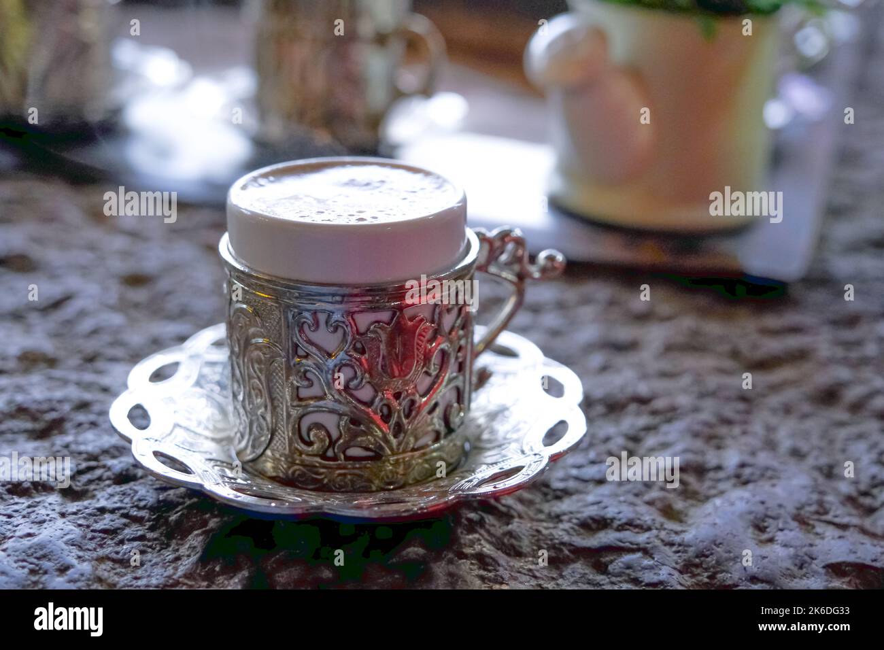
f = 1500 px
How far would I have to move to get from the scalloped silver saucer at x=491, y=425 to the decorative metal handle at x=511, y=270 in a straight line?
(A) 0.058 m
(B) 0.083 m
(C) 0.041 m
C
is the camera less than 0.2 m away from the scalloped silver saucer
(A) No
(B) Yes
A
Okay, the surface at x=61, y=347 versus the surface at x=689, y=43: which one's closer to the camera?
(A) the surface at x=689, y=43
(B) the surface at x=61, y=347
B
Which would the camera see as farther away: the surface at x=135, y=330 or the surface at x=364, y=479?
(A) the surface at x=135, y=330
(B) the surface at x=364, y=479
A
